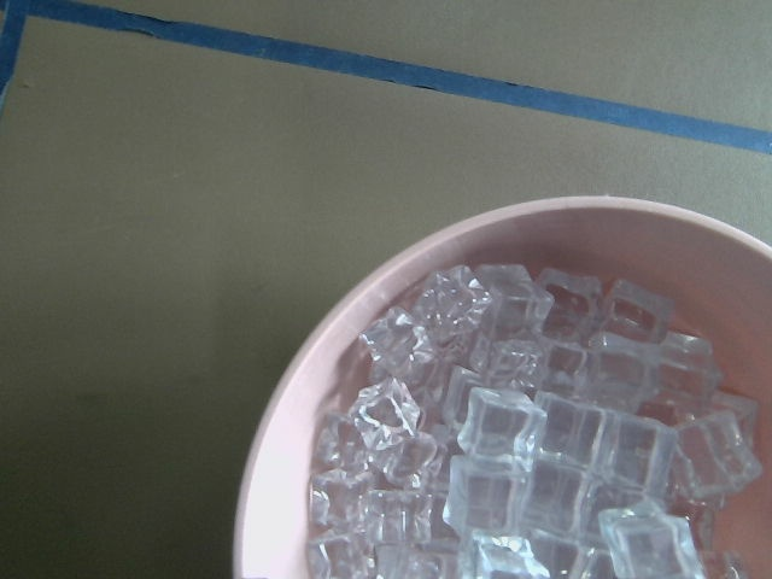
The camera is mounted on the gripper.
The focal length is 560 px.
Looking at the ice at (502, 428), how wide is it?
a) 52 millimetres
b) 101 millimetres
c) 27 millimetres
c)

